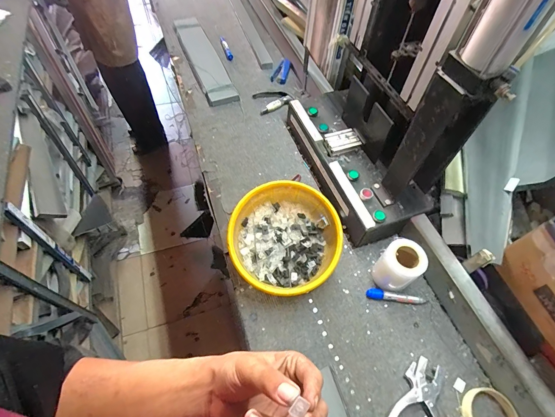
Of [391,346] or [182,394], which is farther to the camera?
[391,346]

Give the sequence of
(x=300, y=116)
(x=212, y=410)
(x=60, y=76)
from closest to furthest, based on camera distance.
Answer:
(x=212, y=410)
(x=300, y=116)
(x=60, y=76)

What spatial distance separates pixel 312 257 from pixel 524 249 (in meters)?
0.388

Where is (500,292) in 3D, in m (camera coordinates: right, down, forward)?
(0.468, 0.176, 0.637)

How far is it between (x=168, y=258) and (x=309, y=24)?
4.327 feet

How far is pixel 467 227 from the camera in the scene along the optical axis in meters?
0.634

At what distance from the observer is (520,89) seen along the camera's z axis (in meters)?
0.632

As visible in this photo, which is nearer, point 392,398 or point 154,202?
point 392,398

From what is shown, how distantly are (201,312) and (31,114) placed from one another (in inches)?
41.44

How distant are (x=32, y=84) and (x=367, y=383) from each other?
1.415 meters

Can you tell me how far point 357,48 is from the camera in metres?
0.706

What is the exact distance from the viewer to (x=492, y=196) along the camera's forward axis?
614 mm

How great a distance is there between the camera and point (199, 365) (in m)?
0.345

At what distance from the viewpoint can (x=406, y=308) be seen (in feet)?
2.107

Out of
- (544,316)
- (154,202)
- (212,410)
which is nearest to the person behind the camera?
(212,410)

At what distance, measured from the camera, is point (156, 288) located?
1.592 meters

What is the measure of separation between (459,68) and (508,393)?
0.569 m

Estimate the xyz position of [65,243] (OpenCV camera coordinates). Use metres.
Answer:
(-0.699, 0.117, 1.004)

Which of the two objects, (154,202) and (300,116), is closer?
(300,116)

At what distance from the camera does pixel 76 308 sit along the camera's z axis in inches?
35.44

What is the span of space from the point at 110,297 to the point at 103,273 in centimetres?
10.7

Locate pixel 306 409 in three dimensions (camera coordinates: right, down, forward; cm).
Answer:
(2.3, 16.2, 24.4)

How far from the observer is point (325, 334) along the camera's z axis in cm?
61.1
